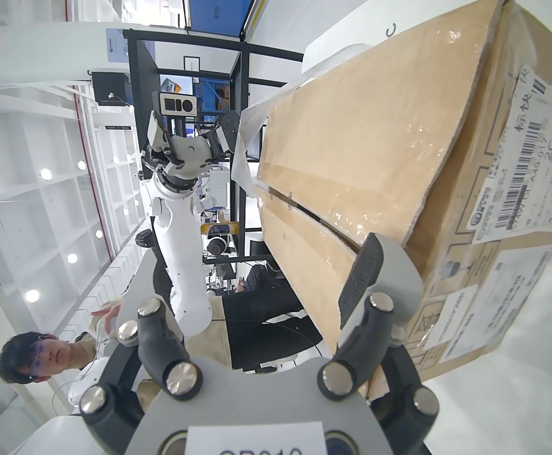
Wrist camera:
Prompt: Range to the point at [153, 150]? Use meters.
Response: 0.274

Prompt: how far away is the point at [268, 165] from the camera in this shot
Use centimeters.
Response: 30.1

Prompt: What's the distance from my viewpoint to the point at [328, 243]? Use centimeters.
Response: 16.0

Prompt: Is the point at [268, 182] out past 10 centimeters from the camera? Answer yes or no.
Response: Yes.

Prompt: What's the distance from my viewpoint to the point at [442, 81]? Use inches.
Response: 3.1

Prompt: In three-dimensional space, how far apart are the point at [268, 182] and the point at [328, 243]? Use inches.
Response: 6.4

